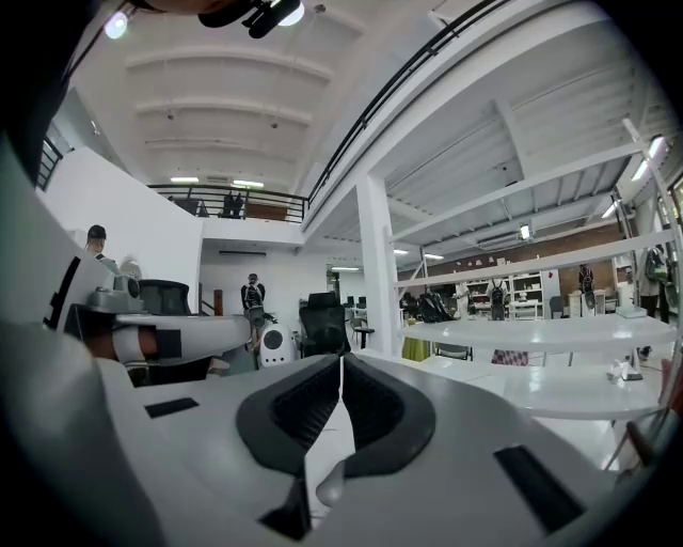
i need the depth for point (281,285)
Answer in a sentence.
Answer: The distance from the camera to point (281,285) is 4.28 m.
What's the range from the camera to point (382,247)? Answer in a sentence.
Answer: Point (382,247) appears at a camera distance of 1.48 m.
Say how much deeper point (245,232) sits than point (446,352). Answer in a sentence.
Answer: The range offset of point (245,232) beyond point (446,352) is 1.32 m.
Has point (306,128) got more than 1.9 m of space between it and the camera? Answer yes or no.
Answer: yes
